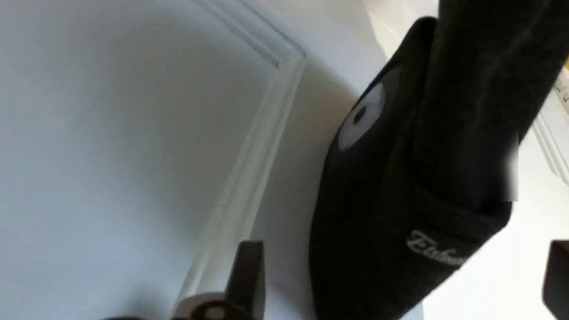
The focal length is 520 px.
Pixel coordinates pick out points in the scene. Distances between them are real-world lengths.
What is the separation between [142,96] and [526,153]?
480 millimetres

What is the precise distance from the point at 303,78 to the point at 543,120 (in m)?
0.560

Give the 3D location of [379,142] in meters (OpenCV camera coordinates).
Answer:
(0.035, -0.006, 0.193)

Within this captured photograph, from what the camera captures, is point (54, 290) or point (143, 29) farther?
point (143, 29)

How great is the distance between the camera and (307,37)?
370 millimetres

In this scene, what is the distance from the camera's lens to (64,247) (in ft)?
0.568

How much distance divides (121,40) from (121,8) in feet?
0.090

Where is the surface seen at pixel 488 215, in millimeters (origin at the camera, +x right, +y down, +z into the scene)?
(64, 17, 160)

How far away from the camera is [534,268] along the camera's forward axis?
1.298 feet

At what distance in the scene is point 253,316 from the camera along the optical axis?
123 millimetres

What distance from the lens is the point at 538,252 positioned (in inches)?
16.43

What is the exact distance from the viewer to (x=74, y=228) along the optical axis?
0.180m

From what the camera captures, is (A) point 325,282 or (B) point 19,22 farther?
(B) point 19,22

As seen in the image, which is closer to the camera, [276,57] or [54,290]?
[54,290]

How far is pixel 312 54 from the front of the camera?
356 millimetres

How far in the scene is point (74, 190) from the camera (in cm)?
19.0

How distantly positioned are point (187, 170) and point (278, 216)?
0.146 ft

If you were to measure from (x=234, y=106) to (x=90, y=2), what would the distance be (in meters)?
0.086

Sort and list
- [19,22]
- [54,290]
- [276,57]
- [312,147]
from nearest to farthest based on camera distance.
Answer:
[54,290]
[19,22]
[312,147]
[276,57]

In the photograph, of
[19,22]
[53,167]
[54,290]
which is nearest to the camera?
[54,290]

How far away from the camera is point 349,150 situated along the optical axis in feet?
0.728

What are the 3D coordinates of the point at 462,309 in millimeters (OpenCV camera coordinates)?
(104, 88, 296)

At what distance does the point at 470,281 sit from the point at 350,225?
170 mm
